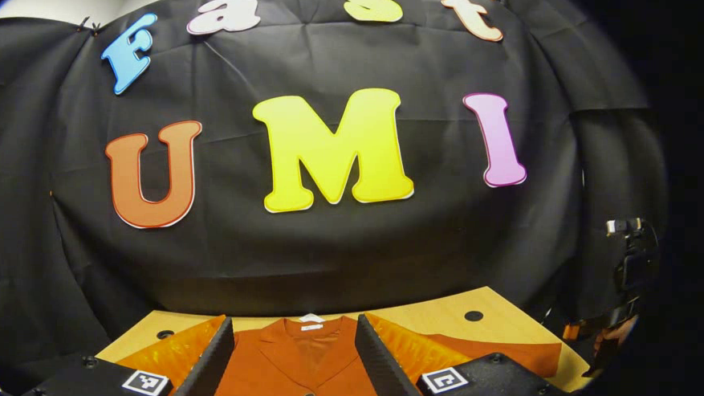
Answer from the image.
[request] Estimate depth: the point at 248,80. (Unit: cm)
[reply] Roughly 55 centimeters.
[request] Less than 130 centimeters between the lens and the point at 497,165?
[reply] yes
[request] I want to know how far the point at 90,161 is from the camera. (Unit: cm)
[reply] Roughly 45 centimeters from the viewpoint.
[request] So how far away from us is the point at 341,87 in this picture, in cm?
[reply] Roughly 58 centimeters.
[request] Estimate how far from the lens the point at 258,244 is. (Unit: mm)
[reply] It's roughly 550 millimeters from the lens.
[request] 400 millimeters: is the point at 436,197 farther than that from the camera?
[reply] yes
